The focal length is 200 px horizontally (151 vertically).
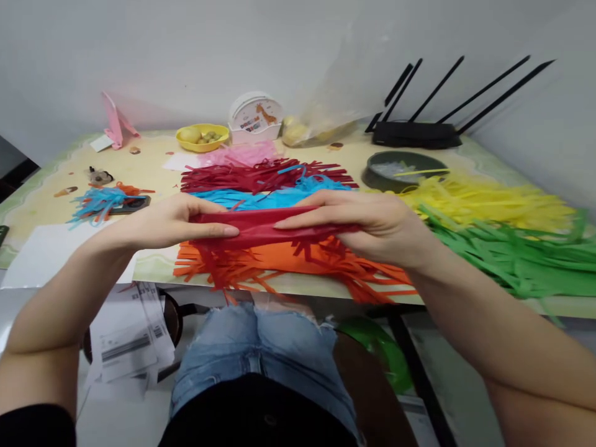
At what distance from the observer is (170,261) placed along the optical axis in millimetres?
355

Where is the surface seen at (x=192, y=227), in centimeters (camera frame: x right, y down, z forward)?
(-8.7, 0.4, 15.8)

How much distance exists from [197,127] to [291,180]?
0.413m

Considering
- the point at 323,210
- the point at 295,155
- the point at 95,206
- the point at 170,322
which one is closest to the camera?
the point at 323,210

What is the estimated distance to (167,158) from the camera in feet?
1.893

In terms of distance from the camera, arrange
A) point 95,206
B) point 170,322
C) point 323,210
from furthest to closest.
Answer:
point 170,322, point 95,206, point 323,210

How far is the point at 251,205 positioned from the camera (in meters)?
0.479

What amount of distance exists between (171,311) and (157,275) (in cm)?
32.4

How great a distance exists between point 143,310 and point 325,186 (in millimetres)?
713

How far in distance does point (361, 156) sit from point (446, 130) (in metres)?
0.264

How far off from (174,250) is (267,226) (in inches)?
11.80

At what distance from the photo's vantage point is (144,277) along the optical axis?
0.315m

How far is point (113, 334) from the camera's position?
41.7cm

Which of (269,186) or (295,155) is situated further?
(295,155)

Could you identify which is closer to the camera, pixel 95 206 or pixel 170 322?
pixel 95 206

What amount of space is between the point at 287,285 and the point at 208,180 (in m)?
0.384

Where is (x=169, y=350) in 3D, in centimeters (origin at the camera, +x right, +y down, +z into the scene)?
(-33.2, 47.7, 45.8)

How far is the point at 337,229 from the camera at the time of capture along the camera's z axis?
0.641ft

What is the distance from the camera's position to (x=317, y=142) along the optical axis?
28.74 inches

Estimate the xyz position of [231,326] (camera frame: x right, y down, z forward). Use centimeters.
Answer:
(-14.7, 33.5, 45.8)

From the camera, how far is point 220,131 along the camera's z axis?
26.28 inches

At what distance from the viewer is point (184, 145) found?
0.597 meters
